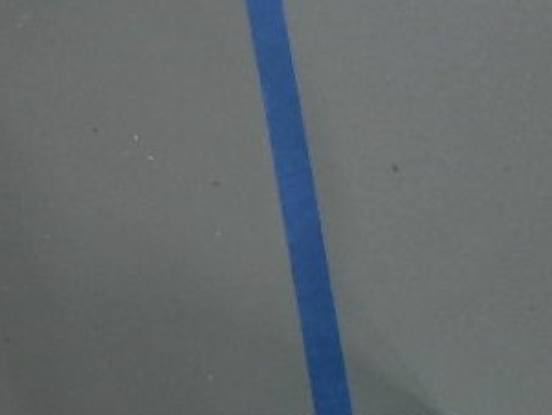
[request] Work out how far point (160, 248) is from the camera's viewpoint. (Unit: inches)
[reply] about 9.0 inches
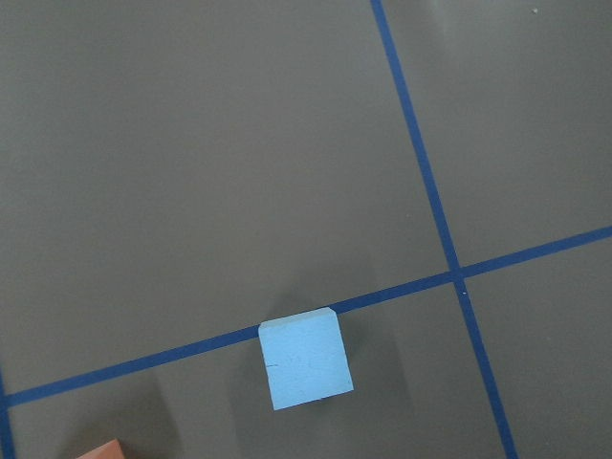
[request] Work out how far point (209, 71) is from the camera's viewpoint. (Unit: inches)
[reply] about 16.1 inches
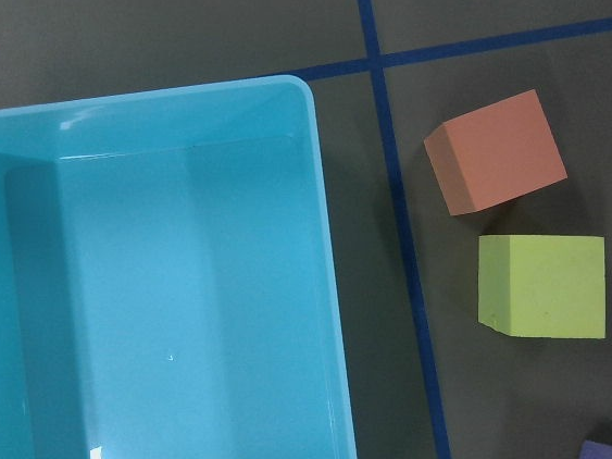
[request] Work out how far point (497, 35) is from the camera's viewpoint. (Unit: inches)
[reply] about 14.9 inches
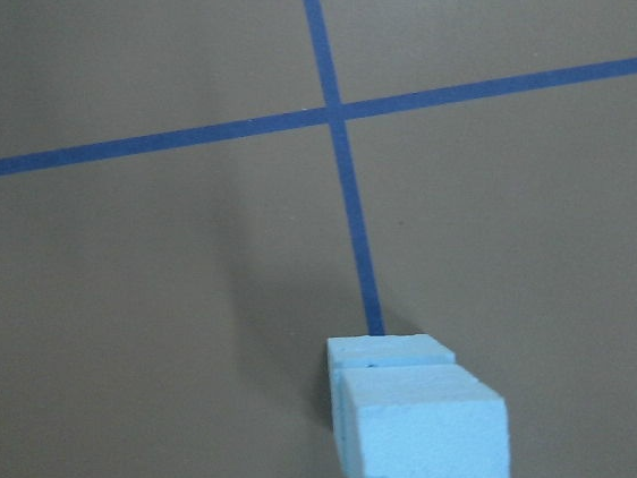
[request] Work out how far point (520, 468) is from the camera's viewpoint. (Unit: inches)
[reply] about 12.7 inches
